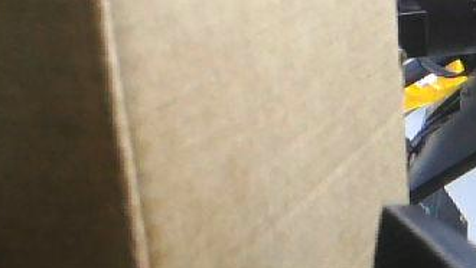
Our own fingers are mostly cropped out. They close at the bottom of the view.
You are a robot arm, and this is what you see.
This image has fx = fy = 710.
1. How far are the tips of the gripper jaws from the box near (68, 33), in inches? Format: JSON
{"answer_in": 1.9}
